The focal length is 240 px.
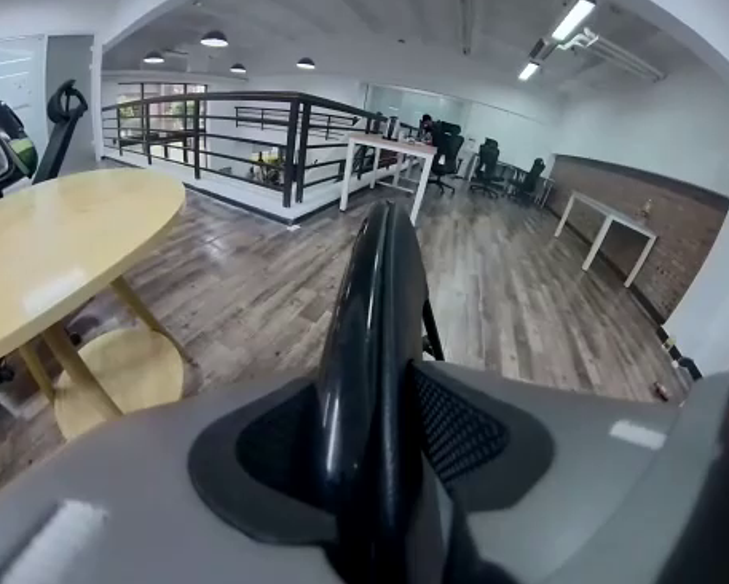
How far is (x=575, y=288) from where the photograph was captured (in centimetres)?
183.5

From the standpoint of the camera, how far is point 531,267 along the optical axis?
79.30 inches

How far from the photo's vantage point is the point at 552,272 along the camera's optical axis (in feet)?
6.645

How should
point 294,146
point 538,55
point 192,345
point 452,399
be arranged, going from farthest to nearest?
1. point 538,55
2. point 294,146
3. point 192,345
4. point 452,399

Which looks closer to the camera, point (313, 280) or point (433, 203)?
point (313, 280)

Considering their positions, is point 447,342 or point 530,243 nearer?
point 447,342

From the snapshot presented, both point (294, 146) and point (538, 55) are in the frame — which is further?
point (538, 55)

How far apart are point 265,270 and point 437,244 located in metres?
1.423

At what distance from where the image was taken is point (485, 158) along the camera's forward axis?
3.841 m

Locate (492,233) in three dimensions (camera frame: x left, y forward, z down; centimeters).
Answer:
(-149.5, 254.0, -64.4)

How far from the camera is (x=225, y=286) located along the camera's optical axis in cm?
117.8

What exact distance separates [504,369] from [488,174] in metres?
4.358

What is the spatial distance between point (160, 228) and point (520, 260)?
2561 millimetres

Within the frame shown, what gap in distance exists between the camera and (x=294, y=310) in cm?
115.6

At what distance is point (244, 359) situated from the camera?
2.945ft

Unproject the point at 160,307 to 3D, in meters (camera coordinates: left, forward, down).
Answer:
(0.973, 0.968, 0.109)

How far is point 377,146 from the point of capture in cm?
182.1

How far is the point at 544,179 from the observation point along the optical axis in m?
4.238

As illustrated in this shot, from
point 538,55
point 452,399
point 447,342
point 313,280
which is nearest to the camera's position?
point 452,399

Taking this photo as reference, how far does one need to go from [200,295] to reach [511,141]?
19.620 feet

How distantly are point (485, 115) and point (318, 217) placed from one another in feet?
15.450

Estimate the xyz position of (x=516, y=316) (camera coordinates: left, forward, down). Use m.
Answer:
(-0.959, 1.396, 0.185)

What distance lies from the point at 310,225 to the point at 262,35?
5989 millimetres
